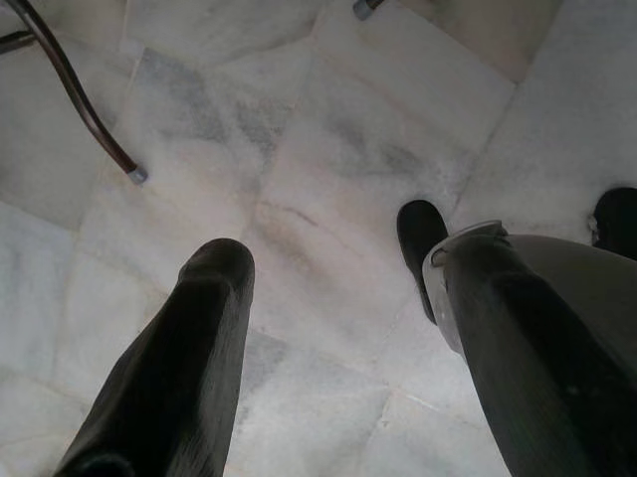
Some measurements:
Question: Looking at this photo, what's the depth of the point at [89, 205]? Report lengths in centimeters.
Answer: 67.1 centimeters

Question: Looking at this photo, what's the depth of the pale marble floor located at [328, 169]? Report lengths in centimeters.
Answer: 61.4 centimeters

Question: Looking at this photo, what's the depth of the dark table leg located at [75, 99]? Report lengths in centimeters.
Answer: 55.8 centimeters

Question: Looking at this photo, what's the depth of the point at [254, 84]? Report lengths in centimeters.
Answer: 62.1 centimeters

Question: Looking at this photo, what's the depth of the point at [241, 157]? Report lengths in centimeters.
Answer: 63.0 centimeters

Question: Looking at this photo, what's the depth of the point at [126, 220]? Report lengths in centimeters.
Answer: 66.4 centimeters

Question: Please estimate how far the pale marble floor located at [328, 169] lies from the dark table leg located at [75, 99]. Report lengths in centimeters.
Answer: 37.5 centimeters

